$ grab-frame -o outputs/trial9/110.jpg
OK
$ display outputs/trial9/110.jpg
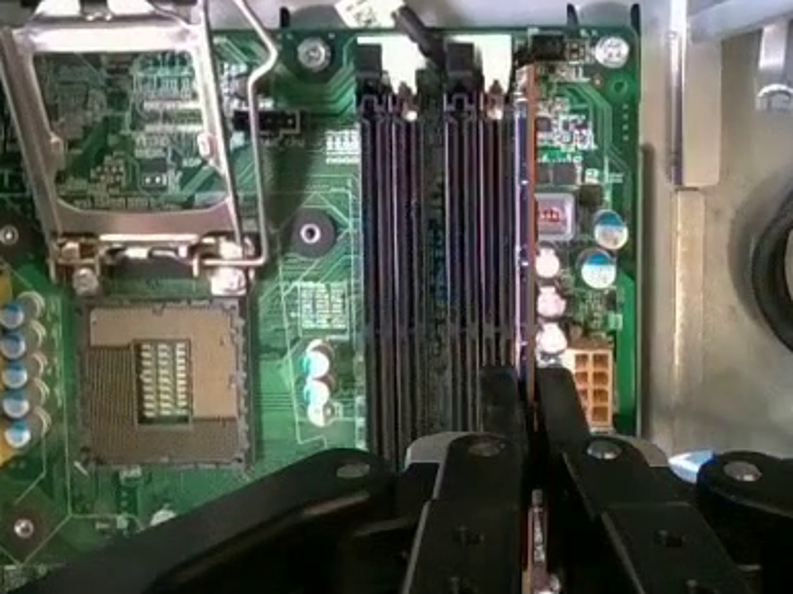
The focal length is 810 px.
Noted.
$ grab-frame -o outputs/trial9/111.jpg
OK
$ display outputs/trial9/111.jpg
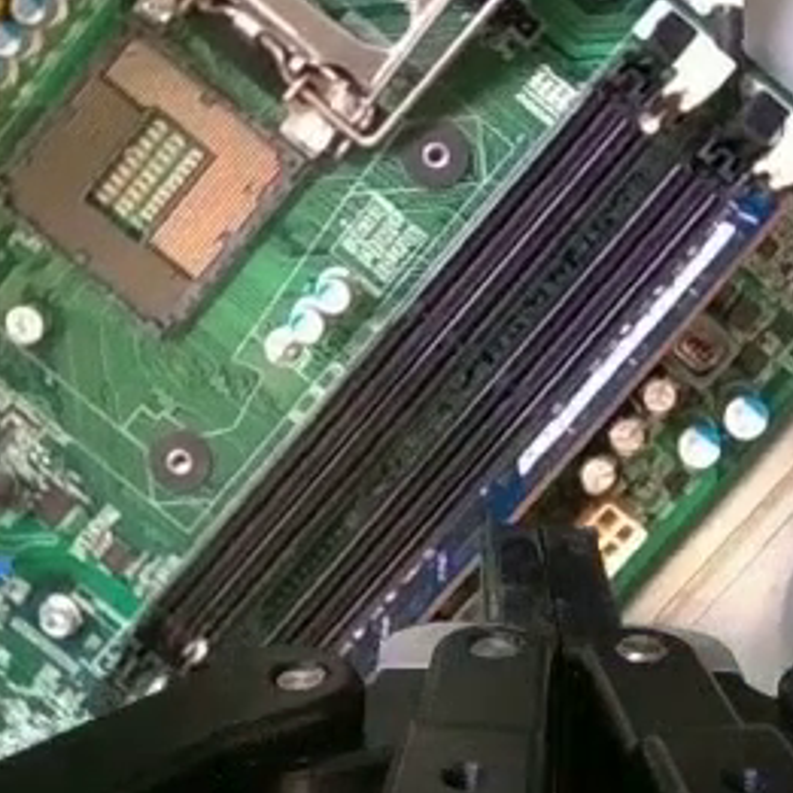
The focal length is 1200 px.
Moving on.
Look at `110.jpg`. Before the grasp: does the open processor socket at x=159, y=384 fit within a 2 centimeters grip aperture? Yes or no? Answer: No.
